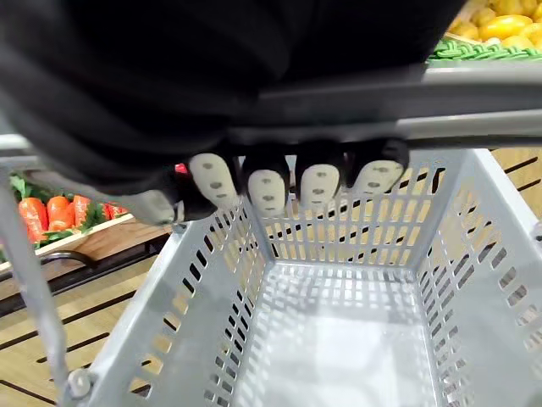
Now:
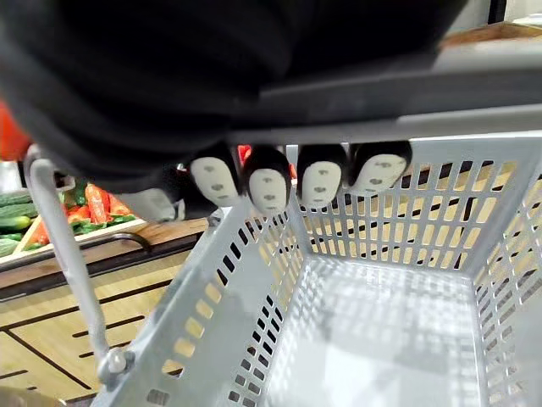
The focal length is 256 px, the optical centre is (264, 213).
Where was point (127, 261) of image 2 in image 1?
[70, 282]
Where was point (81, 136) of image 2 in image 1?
on the gripper
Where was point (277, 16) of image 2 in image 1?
on the gripper
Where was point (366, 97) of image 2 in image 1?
on the gripper
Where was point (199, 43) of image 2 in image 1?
on the gripper
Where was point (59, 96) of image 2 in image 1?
on the gripper
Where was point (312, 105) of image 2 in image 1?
on the gripper
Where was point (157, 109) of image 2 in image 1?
on the gripper
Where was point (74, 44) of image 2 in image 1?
on the gripper
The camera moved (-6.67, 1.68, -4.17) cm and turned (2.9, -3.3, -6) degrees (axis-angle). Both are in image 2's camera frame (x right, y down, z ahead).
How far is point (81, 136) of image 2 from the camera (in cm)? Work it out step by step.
Same point in image 1: it moves with the camera, so can't triangulate
Estimated depth ≈ 5.6 cm
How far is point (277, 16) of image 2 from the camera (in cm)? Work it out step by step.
Same point in image 1: it moves with the camera, so can't triangulate
Estimated depth ≈ 5.1 cm
